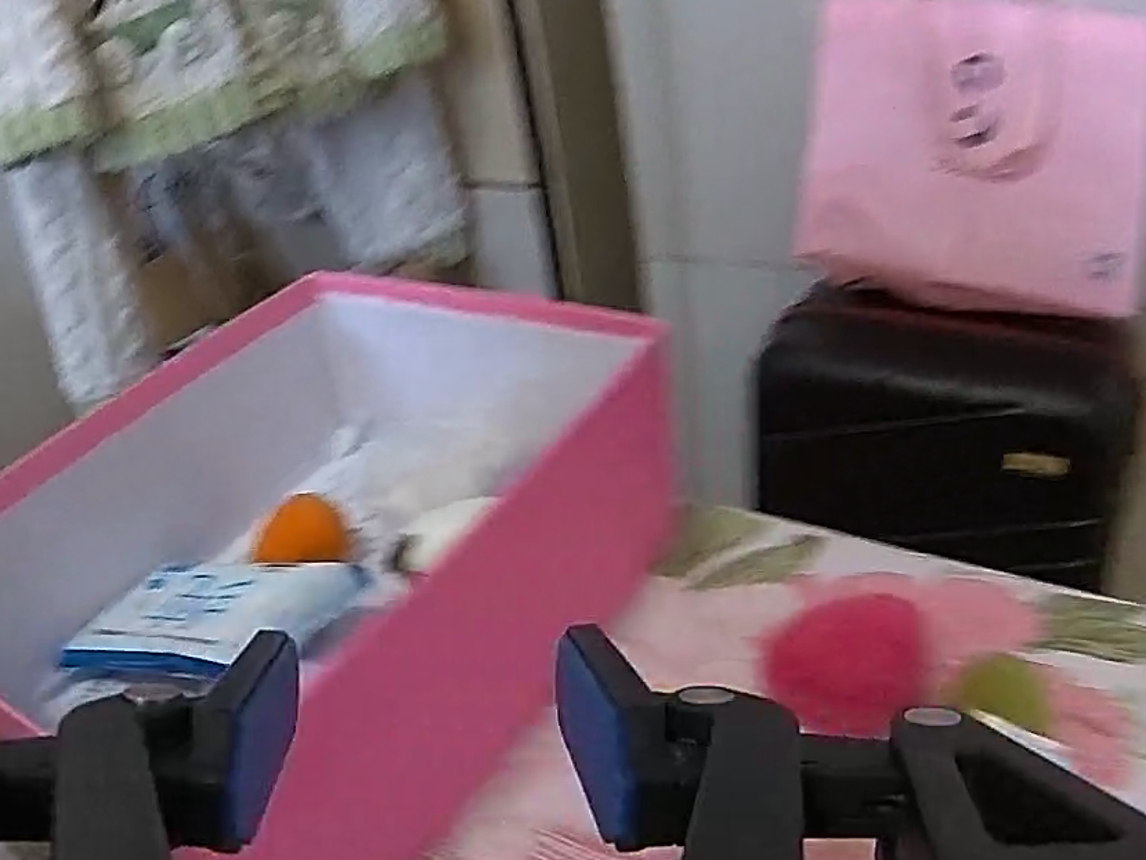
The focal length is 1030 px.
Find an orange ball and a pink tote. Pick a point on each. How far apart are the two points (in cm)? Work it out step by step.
Orange ball: at (304, 530), depth ≈ 47.2 cm
Pink tote: at (982, 161), depth ≈ 75.6 cm
Difference in the image plane ≈ 58.9 cm
Depth difference = 75.6 - 47.2 = 28.4 cm
Straight-line distance = √(difference in the image plane² + depth difference²) = √(58.9² + 28.4²) = 65.4 cm
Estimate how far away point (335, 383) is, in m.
0.564
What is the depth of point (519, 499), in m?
0.345
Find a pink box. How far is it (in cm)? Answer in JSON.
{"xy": [477, 564], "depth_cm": 33.0}
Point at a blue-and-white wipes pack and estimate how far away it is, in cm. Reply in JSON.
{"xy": [214, 606], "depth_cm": 42.8}
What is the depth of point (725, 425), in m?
1.198
